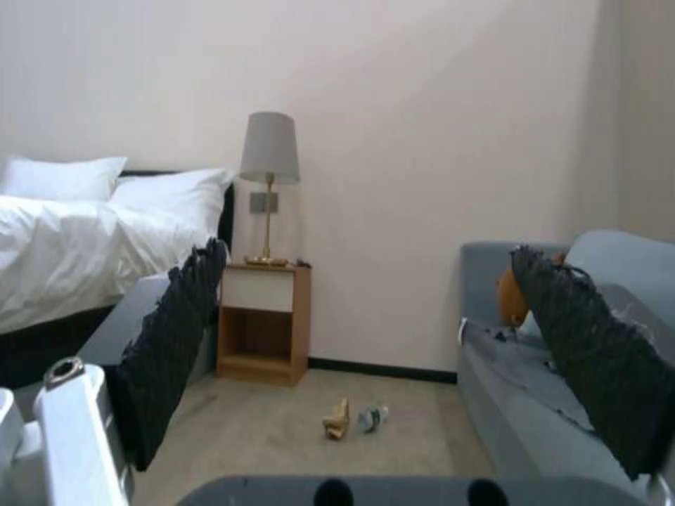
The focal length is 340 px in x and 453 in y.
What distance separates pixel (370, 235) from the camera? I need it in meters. 1.977 meters from the camera.
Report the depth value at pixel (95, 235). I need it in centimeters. It's about 103.3 centimeters away.
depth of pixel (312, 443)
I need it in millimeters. Maybe 1186 millimeters.
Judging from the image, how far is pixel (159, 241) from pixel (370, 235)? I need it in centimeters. 109.3 centimeters
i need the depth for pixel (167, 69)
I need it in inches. The camera is 87.0 inches from pixel (167, 69).
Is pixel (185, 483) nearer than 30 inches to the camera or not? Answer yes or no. no
